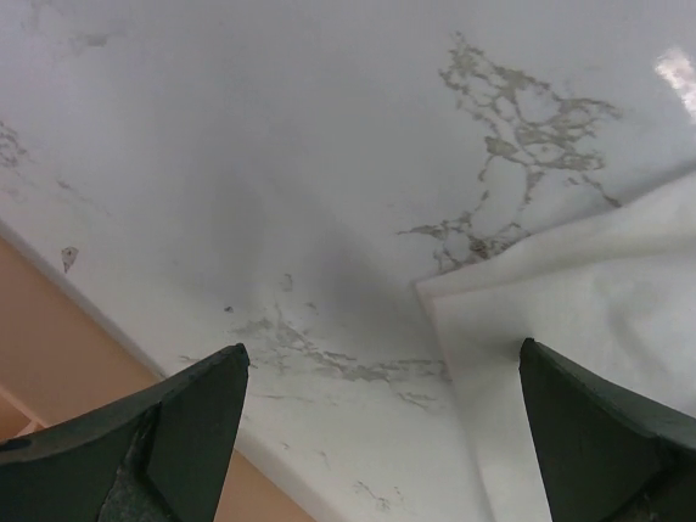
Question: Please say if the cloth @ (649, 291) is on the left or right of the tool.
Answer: right

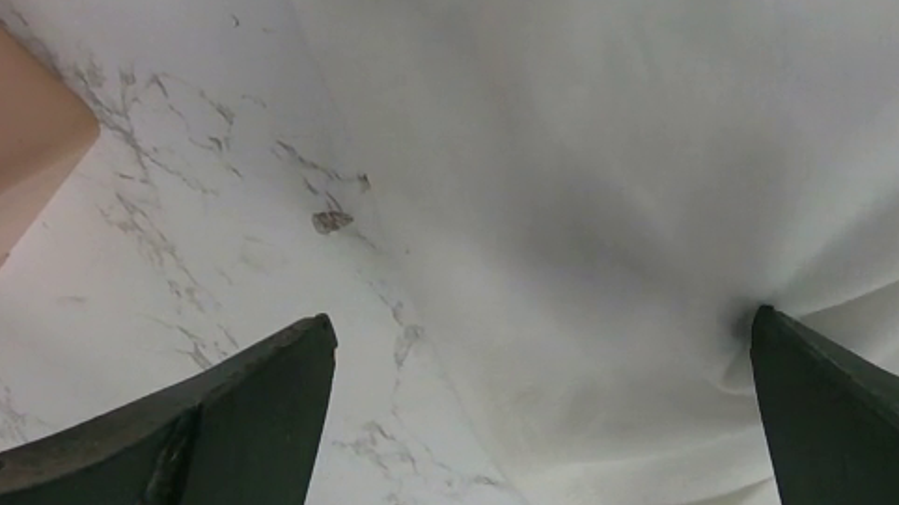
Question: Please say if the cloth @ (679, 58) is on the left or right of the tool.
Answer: right

